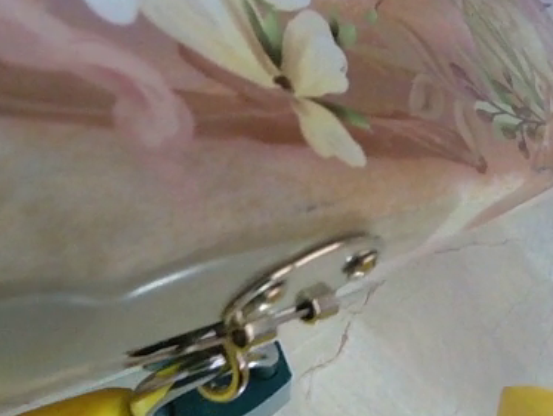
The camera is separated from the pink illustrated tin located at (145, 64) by 1.9in.
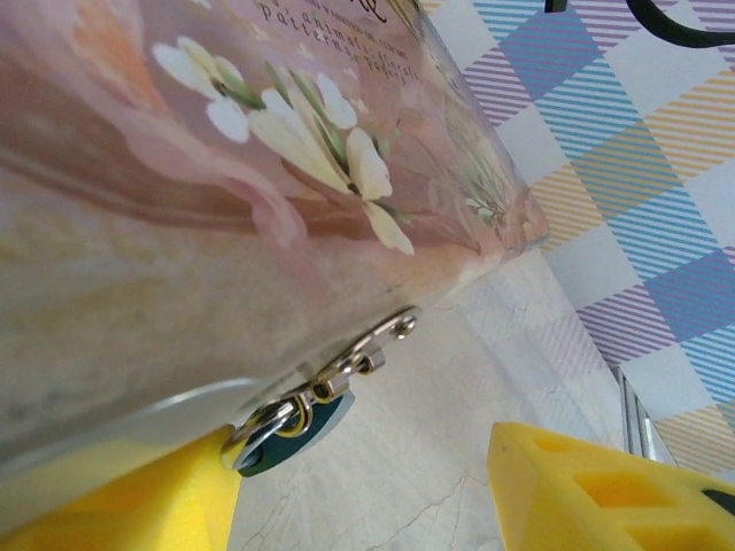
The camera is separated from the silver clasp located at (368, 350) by 3.6in.
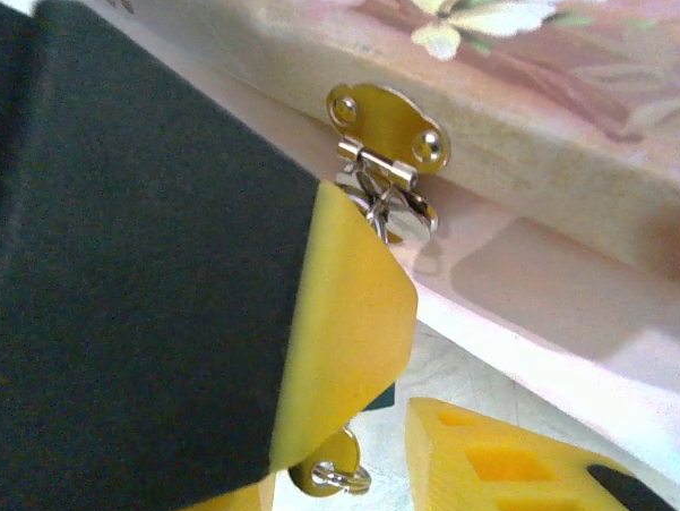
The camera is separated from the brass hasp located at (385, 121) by 2.9in.
